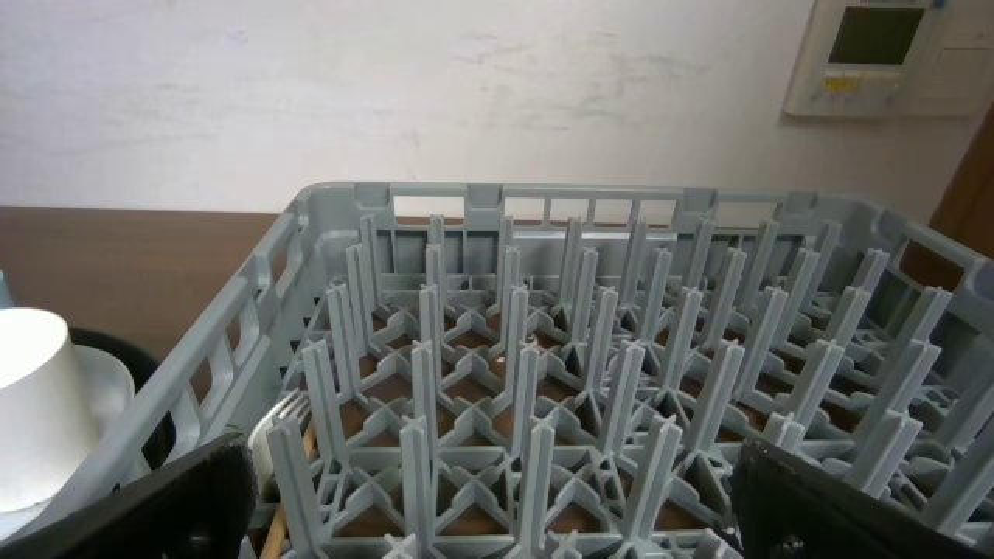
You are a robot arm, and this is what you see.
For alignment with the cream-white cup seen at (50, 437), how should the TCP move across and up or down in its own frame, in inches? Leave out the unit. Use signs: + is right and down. (-8.9, 4.2)
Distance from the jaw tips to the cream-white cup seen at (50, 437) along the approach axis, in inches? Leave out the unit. 4.8
